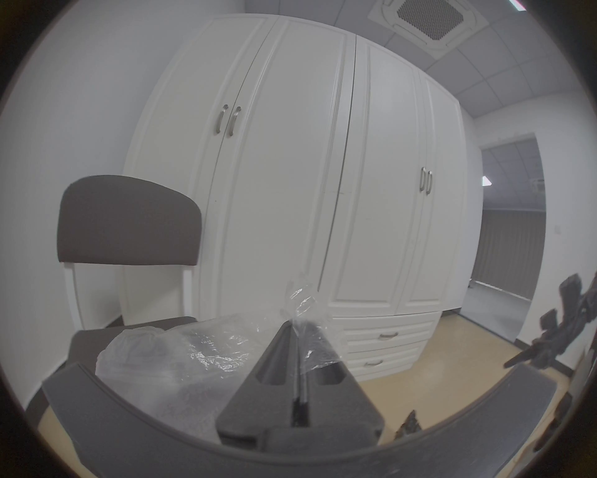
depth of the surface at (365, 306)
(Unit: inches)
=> 23.0 in
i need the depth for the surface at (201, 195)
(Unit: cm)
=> 44.4 cm
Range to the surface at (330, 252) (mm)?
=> 530 mm
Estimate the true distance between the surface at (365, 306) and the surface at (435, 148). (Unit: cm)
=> 79.1 cm
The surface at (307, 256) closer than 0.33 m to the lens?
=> No
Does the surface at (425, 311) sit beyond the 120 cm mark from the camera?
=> No
